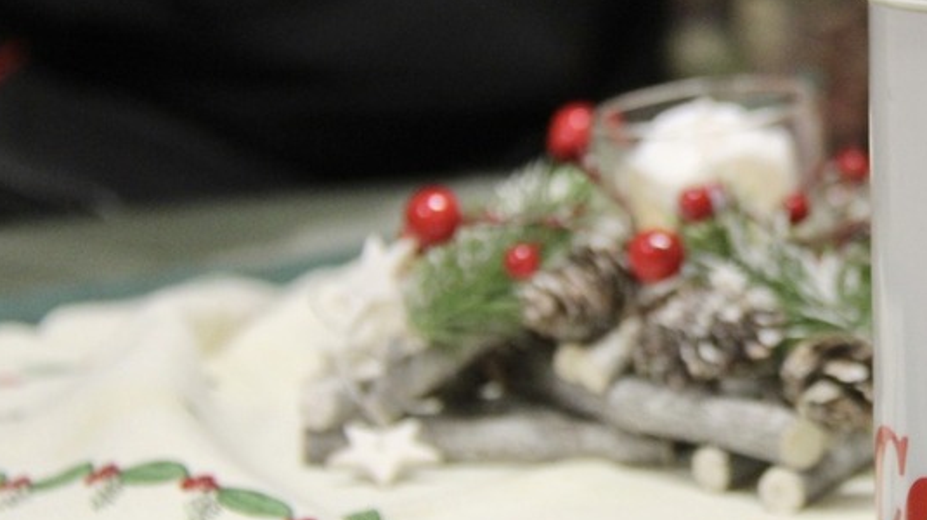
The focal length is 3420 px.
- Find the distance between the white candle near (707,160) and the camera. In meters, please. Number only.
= 0.852
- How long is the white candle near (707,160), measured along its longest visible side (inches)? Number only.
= 1.8
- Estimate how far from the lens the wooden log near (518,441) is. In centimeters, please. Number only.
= 82.5
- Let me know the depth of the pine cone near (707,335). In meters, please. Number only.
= 0.786
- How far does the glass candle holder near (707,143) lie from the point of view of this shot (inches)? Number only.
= 33.7
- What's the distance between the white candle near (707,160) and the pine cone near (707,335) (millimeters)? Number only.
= 78
